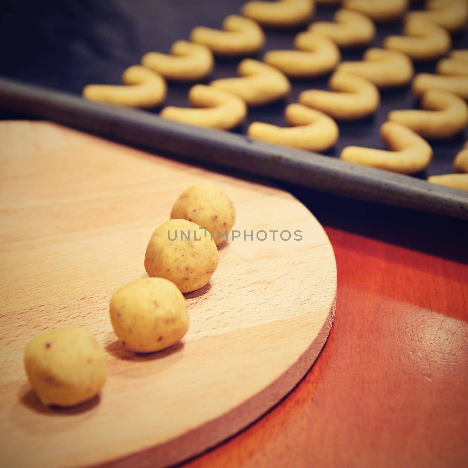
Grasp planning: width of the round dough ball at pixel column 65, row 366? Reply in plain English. The real width of the round dough ball at pixel column 65, row 366 is roughly 0.029 m.
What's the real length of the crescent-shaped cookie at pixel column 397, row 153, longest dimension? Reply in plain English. Tip to tip, the crescent-shaped cookie at pixel column 397, row 153 measures about 0.051 m.
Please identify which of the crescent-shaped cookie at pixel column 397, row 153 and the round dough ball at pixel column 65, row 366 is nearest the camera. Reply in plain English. Looking at the crescent-shaped cookie at pixel column 397, row 153 and the round dough ball at pixel column 65, row 366, the camera sits closer to the round dough ball.
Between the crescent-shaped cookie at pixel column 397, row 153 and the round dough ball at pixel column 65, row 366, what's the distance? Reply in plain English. The straight-line distance between the crescent-shaped cookie at pixel column 397, row 153 and the round dough ball at pixel column 65, row 366 is 0.220 m.
